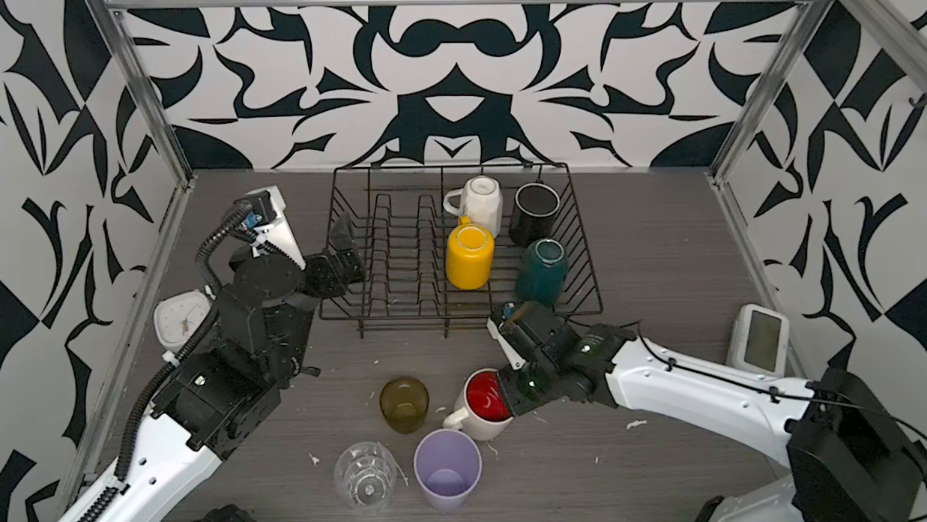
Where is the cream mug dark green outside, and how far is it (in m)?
(545, 260), 0.921 m
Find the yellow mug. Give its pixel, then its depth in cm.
(470, 245), 95.8 cm
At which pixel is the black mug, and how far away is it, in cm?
(536, 205), 101.8 cm
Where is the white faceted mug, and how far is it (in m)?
(481, 196), 1.012 m
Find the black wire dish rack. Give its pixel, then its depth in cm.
(464, 241), 96.0 cm
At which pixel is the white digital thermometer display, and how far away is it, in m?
(753, 334), 0.933 m
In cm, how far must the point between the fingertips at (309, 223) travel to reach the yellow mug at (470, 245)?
34.3
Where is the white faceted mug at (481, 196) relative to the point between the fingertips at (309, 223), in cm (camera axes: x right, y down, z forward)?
23.9, -5.1, 31.9
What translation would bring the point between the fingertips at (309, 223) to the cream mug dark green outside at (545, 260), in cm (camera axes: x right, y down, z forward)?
33.4, 5.7, 22.7
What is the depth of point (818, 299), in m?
0.966
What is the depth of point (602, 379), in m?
0.594
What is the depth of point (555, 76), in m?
1.111
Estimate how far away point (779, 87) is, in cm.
108.5
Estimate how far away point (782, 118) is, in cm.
108.3
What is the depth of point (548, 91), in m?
1.130
